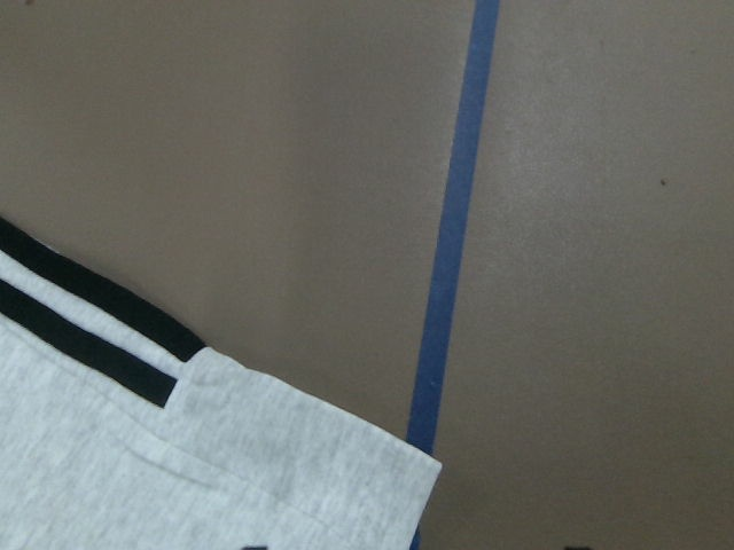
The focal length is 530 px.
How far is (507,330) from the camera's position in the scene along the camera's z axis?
0.193 m

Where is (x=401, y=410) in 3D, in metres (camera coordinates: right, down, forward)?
(0.012, 0.049, 0.190)

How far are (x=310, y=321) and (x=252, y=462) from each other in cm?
5.4

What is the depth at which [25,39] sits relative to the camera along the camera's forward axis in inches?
9.77

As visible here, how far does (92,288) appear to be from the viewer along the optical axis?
0.212 m

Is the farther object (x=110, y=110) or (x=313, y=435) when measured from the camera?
(x=110, y=110)

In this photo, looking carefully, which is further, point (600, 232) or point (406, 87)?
point (406, 87)

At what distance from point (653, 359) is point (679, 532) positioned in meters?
0.056

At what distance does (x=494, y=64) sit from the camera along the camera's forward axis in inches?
8.70

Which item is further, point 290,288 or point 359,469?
point 290,288

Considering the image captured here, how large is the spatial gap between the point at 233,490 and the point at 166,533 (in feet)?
0.089

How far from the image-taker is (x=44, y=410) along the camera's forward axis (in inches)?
7.94

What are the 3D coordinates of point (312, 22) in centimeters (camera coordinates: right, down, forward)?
(-2.5, -11.1, 23.5)

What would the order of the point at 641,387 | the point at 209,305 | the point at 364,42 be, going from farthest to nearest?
1. the point at 364,42
2. the point at 209,305
3. the point at 641,387

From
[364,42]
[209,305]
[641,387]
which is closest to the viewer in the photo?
[641,387]

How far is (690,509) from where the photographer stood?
0.173 metres

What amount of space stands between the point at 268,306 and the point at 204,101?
0.097m

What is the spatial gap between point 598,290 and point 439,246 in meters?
0.060

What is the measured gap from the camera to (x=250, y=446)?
0.624 ft

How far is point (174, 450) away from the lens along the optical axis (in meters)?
0.193

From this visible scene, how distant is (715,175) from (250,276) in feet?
0.596

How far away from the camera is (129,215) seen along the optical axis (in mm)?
219

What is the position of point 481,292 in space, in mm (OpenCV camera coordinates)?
(42, 7, 198)
